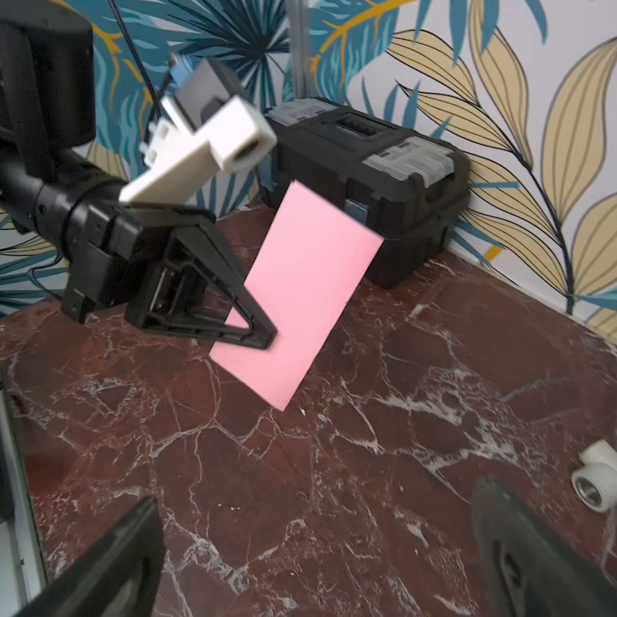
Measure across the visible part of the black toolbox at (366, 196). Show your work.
True span ≈ 35.3 cm
Edge pixels: (272, 160), (451, 229)
Span in pixels = sqrt((451 - 272)^2 + (229 - 160)^2) = 192 px
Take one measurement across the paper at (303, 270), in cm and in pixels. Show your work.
True span ≈ 11.9 cm
Edge pixels: (240, 380), (339, 209)
Span in pixels = sqrt((339 - 240)^2 + (380 - 209)^2) = 198 px
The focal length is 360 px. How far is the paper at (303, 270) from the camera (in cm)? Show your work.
Distance from the camera = focal length * true span / span in pixels = 360 * 11.9 / 198 = 21.6 cm
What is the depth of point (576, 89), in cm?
46.5
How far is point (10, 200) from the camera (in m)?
0.221
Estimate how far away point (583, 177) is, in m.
0.503
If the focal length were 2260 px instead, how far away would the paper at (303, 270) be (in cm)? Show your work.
Distance from the camera = focal length * true span / span in pixels = 2260 * 11.9 / 198 = 135.8 cm
